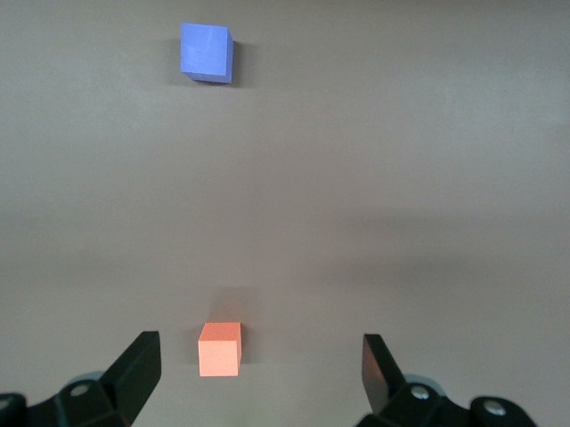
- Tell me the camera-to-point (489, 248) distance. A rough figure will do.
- 583 mm
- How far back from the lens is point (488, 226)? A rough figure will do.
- 575 mm
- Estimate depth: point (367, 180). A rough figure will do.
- 550 mm
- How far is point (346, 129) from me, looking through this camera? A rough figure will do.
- 532 mm
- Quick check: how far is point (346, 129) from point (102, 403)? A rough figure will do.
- 490 mm
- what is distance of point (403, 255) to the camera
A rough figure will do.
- 579 mm
